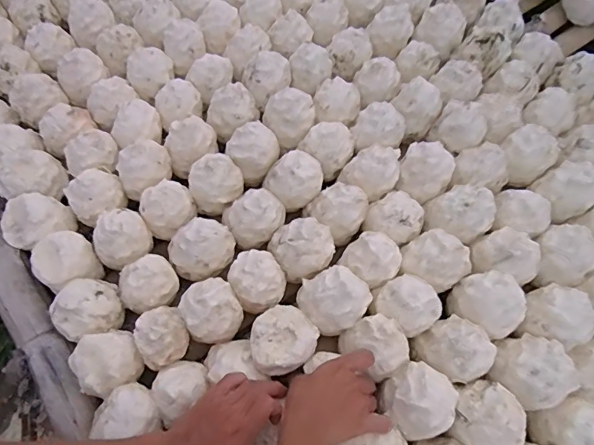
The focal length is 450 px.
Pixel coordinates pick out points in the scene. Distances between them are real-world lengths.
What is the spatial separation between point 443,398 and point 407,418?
0.165 feet

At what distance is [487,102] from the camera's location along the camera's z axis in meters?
0.77

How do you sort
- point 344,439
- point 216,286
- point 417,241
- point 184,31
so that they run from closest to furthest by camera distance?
point 344,439 < point 216,286 < point 417,241 < point 184,31

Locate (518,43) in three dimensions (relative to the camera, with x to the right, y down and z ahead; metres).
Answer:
(0.391, -0.321, 0.815)

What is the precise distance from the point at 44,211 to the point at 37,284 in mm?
108

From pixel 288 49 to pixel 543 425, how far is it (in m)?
0.70

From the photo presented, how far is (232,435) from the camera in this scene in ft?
1.70

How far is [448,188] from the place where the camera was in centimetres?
73.5

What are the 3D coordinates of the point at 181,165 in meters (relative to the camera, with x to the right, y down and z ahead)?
(-0.193, -0.095, 0.736)

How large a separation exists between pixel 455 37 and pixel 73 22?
28.39 inches

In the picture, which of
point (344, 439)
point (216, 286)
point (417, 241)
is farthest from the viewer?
point (417, 241)

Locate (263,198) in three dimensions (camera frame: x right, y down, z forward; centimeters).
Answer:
(-5.1, -3.8, 68.4)

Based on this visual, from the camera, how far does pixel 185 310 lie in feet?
2.03

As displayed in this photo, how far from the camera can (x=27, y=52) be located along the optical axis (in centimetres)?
79.4

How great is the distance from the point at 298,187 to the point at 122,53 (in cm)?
42.2

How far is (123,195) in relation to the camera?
71.3 centimetres

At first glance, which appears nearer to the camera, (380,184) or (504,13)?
(380,184)

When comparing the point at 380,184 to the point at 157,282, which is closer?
the point at 157,282

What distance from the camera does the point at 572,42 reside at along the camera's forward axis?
92.1 cm

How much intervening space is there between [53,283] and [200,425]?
0.30 meters

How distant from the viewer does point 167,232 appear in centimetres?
69.9

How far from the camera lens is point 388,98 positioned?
790 mm
